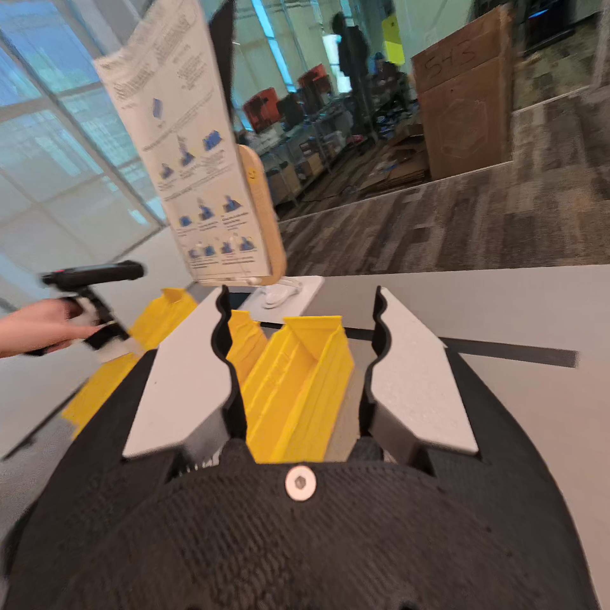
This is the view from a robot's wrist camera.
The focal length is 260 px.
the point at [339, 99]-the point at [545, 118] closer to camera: point at [545, 118]
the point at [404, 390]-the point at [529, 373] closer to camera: point at [404, 390]
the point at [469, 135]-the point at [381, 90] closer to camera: point at [469, 135]
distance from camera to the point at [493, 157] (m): 2.08
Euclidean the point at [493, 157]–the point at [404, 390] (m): 2.79
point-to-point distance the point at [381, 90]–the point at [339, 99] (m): 0.70
